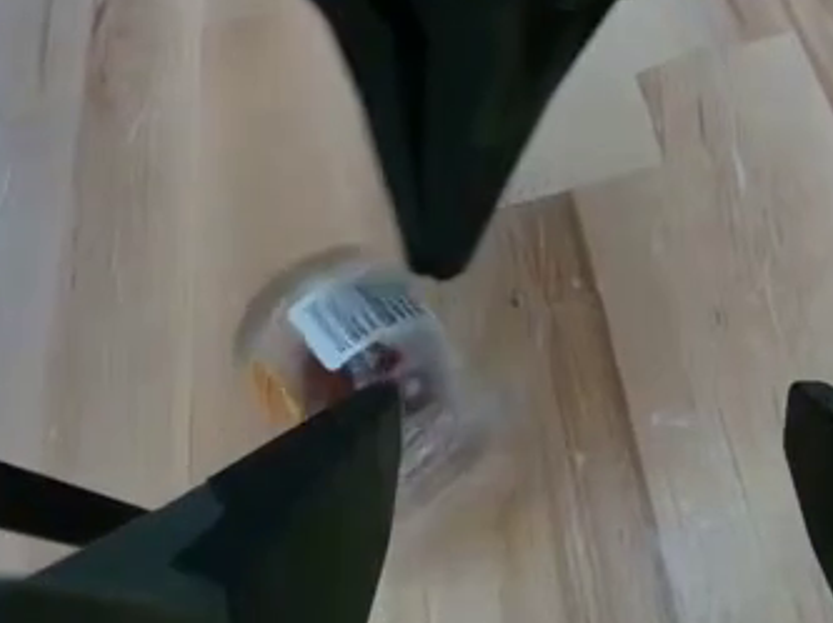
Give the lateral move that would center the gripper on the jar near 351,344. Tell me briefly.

That's 4.4 cm to the left.

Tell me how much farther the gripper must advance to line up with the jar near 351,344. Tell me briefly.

Still 4.5 cm.

